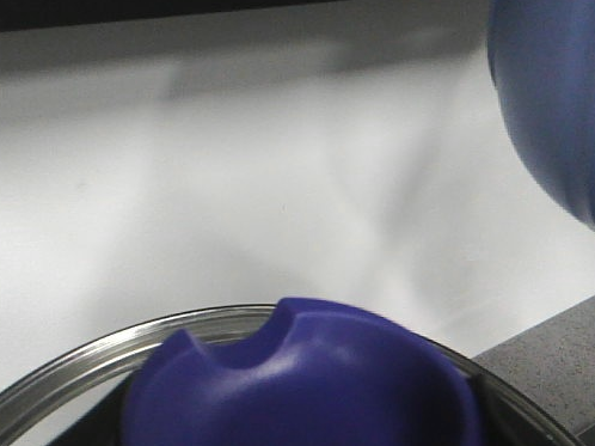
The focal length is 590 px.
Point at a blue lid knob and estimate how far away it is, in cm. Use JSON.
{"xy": [316, 437], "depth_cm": 10.1}
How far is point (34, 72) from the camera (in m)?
0.229
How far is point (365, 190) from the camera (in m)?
0.353
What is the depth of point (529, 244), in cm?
47.7
